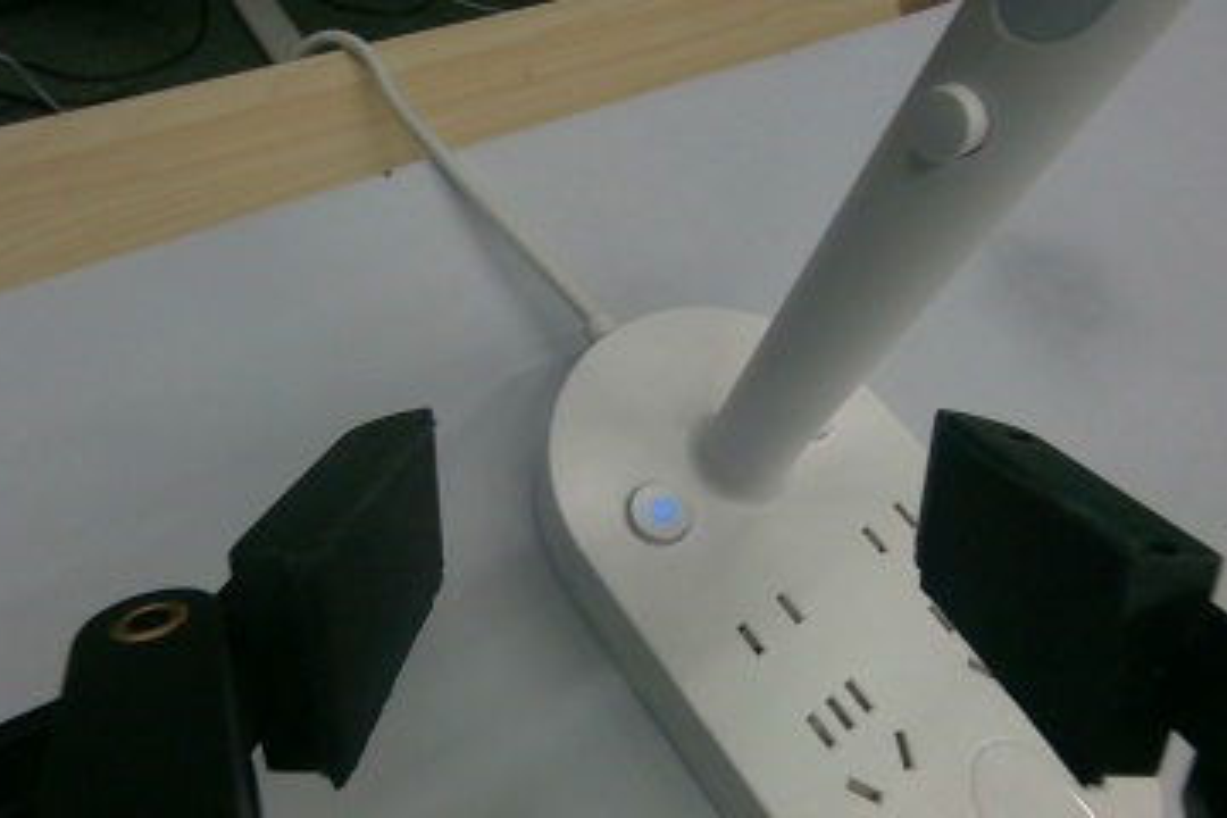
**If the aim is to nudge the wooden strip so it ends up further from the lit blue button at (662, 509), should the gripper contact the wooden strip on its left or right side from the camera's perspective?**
right

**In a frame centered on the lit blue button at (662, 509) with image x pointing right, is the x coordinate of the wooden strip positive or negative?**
negative

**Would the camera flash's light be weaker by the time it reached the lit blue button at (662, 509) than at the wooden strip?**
no

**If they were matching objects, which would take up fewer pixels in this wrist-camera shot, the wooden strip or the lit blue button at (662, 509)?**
the wooden strip

